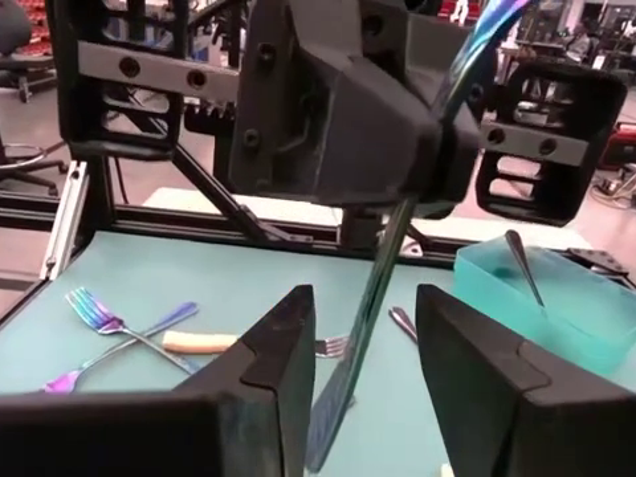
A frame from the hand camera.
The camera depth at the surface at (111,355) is 0.405 m.
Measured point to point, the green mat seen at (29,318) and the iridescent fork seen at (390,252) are 0.476 m apart.
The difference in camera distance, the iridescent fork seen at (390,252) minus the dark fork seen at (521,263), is -0.443 m.
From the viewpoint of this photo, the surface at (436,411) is 0.090 m away.
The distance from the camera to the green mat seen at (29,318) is 0.438 m.
